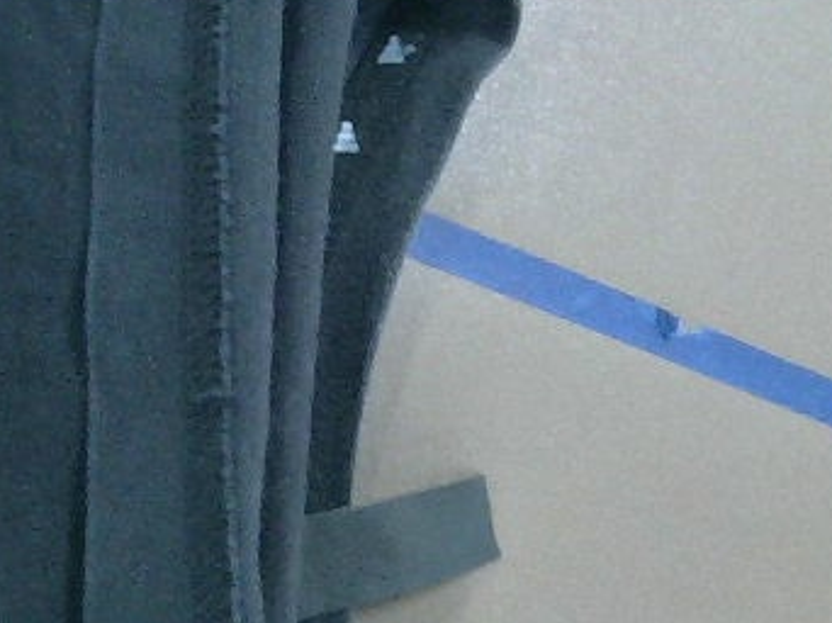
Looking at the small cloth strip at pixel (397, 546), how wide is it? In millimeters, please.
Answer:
Approximately 17 mm
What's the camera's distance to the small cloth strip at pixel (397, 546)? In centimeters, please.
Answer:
Approximately 19.4 cm
